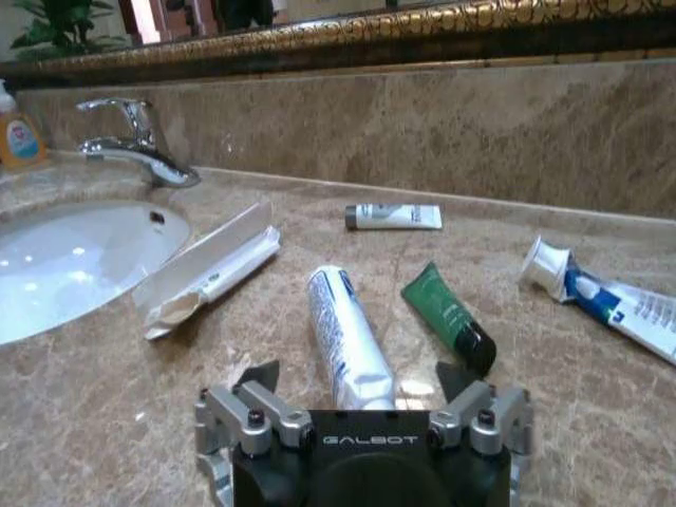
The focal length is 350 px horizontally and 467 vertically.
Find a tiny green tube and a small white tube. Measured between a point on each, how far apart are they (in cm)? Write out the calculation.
Tiny green tube: pixel (428, 293), depth ≈ 28.8 cm
Small white tube: pixel (360, 216), depth ≈ 41.6 cm
Gap across the image ≈ 7.8 cm
Depth gap = 41.6 - 28.8 = 12.8 cm
Total distance = √(gap across the image² + depth gap²) = √(7.8² + 12.8²) = 15.0 cm
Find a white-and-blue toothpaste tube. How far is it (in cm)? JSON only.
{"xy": [360, 374], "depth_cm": 20.6}
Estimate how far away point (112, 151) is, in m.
0.569
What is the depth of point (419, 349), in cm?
26.5
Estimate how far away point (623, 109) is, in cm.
34.4
